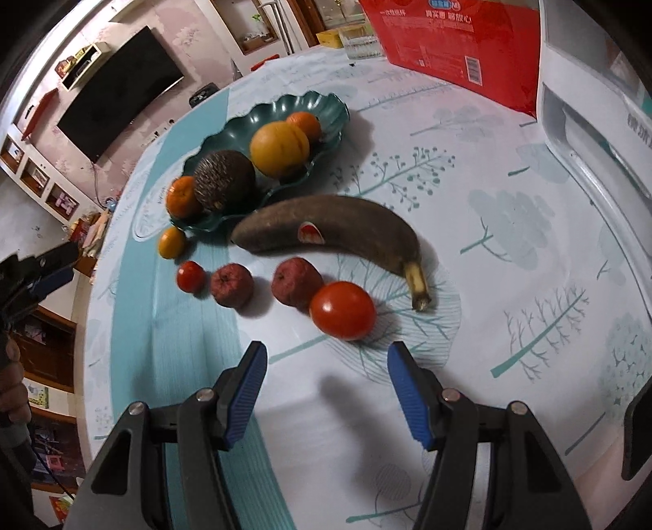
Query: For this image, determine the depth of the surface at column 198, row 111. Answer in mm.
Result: 535
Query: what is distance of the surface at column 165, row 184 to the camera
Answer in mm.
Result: 352
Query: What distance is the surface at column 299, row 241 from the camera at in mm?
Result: 174
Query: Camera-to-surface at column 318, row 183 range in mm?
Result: 213
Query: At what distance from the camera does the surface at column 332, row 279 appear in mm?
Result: 168
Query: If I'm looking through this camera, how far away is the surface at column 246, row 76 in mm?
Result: 566
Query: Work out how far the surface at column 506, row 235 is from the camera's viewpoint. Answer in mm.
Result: 140
